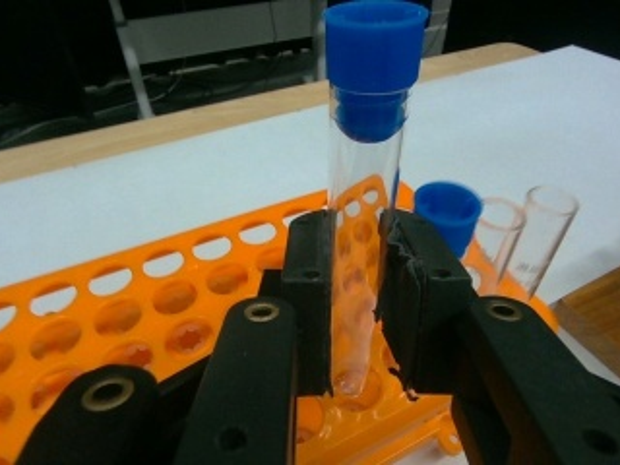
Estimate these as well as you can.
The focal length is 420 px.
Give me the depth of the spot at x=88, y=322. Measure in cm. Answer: 16.5
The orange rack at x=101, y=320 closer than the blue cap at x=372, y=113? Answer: no
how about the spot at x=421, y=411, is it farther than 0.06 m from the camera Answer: yes
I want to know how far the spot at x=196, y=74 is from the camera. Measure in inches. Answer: 81.3
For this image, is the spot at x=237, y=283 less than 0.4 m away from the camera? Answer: yes
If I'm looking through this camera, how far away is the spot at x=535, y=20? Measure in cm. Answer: 114.5
